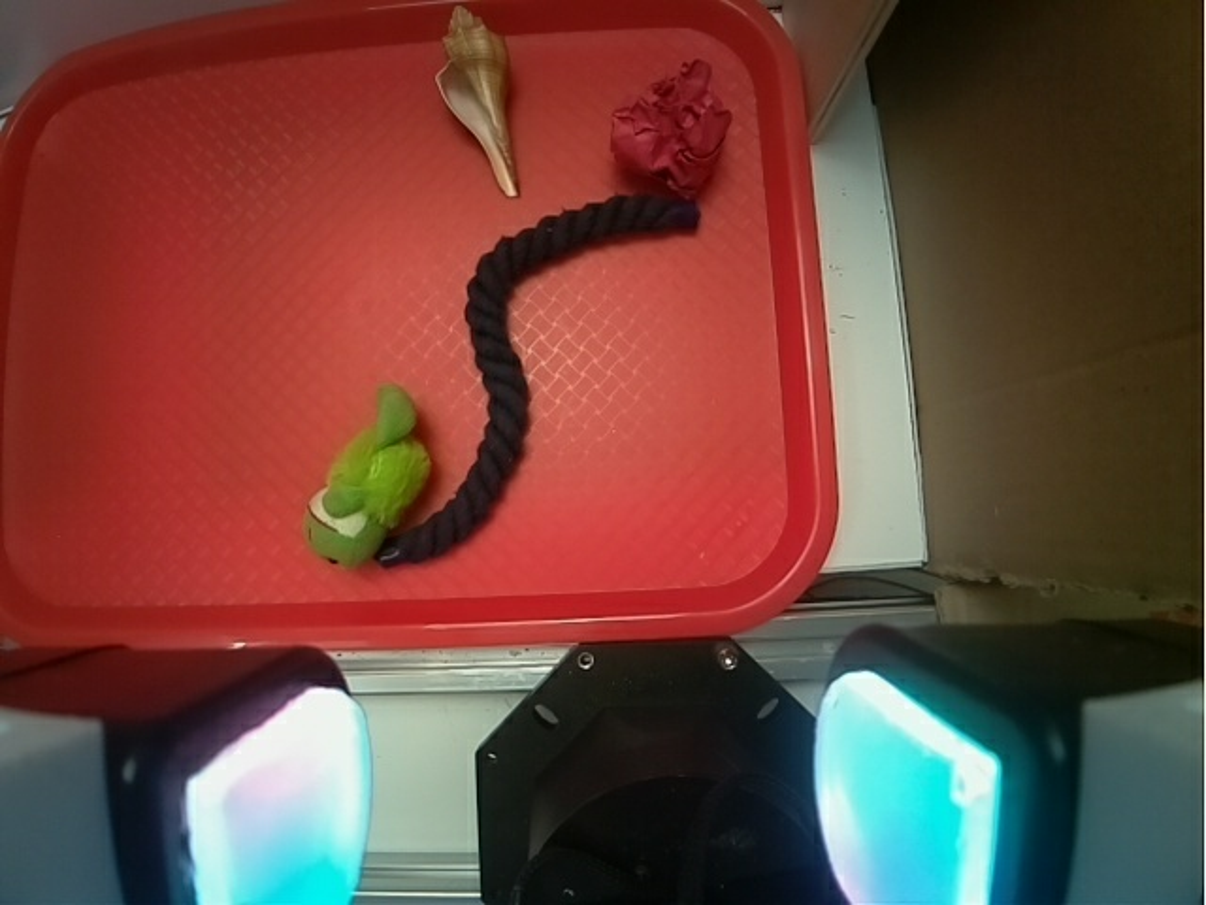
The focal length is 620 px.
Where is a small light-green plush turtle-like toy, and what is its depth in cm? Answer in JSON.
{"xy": [368, 483], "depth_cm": 25.5}
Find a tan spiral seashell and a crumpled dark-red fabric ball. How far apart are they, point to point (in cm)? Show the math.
Tan spiral seashell: at (479, 85), depth ≈ 28.5 cm
Crumpled dark-red fabric ball: at (673, 129), depth ≈ 27.1 cm
Gap in the image plane ≈ 9.3 cm
Depth gap = 28.5 − 27.1 = 1.4 cm
Straight-line distance = √(gap in the image plane² + depth gap²) = √(9.3² + 1.4²) = 9.4 cm
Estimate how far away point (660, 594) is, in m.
0.281
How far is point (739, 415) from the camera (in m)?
0.287
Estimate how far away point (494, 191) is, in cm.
29.7
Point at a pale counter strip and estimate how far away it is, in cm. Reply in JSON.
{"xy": [871, 378], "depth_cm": 29.2}
